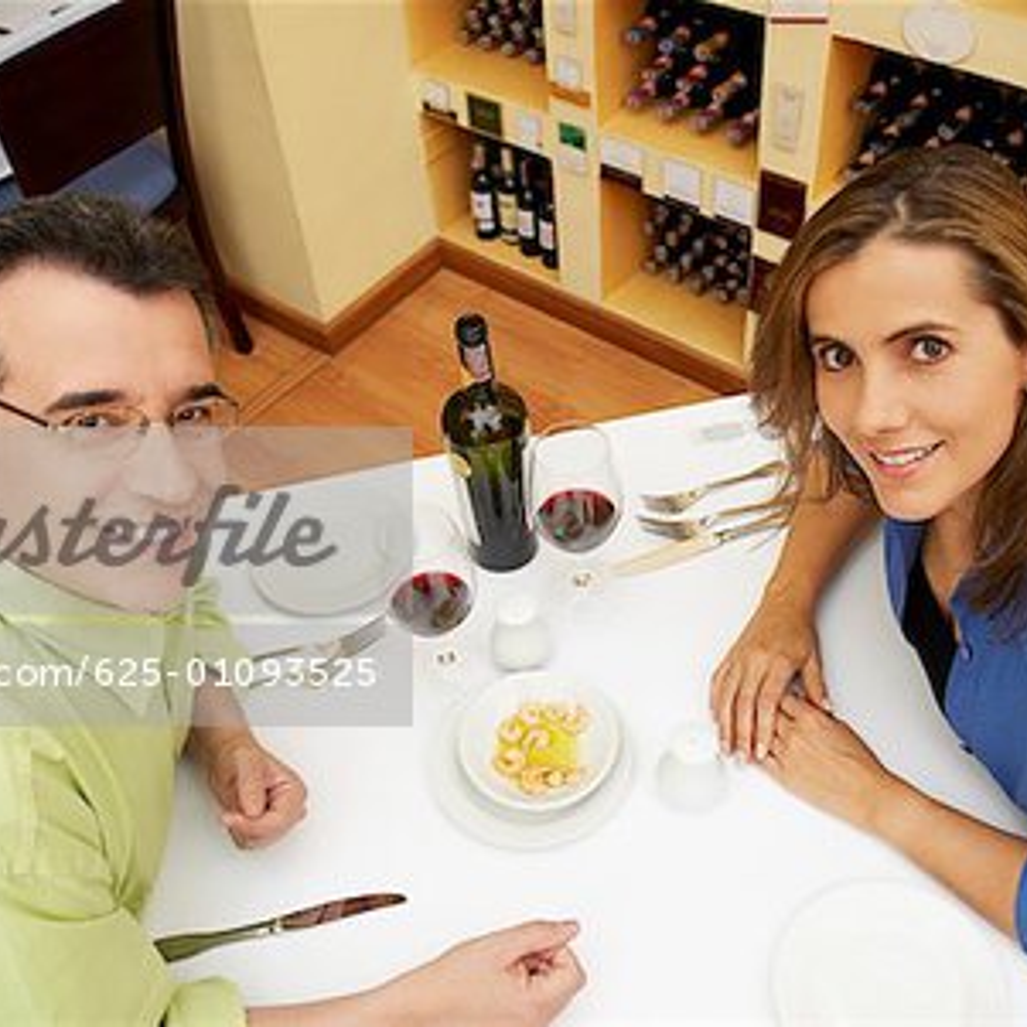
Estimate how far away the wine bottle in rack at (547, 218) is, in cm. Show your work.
Opposite edges: (546, 179), (550, 268)
True size across the view ≈ 22.6 cm
Size in pixels = √((550 − 546)² + (268 − 179)²) = 89 px
Focal length ≈ 1250 px
Depth = focal length × true size / size in pixels = 1250 × 22.6 / 89 = 317.4 cm
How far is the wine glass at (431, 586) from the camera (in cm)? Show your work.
Opposite edges: (450, 522), (450, 665)
True size across the view ≈ 15.8 cm
Size in pixels = 665 − 522 = 143 px
Depth = focal length × true size / size in pixels = 1250 × 15.8 / 143 = 138.1 cm
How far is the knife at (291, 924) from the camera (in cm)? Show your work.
Opposite edges: (159, 953), (402, 893)
True size across the view ≈ 23.0 cm
Size in pixels = √((402 − 159)² + (953 − 893)²) = 250 px
Depth = focal length × true size / size in pixels = 1250 × 23.0 / 250 = 115.0 cm
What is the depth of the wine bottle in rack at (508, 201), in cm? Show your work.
Opposite edges: (507, 146), (509, 243)
True size across the view ≈ 24.9 cm
Size in pixels = √((509 − 507)² + (243 − 146)²) = 97 px
Depth = focal length × true size / size in pixels = 1250 × 24.9 / 97 = 320.9 cm
